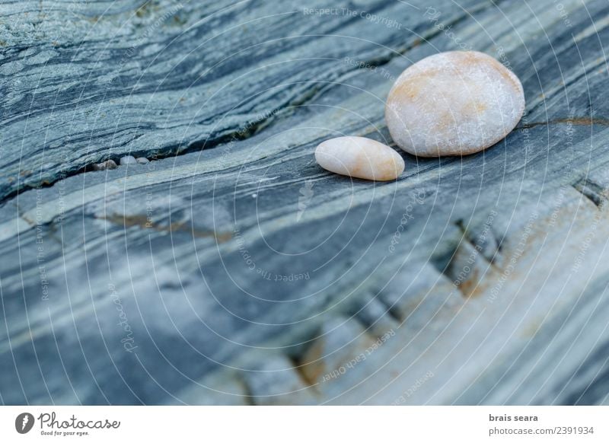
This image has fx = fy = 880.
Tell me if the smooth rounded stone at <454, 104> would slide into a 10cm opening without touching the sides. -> yes
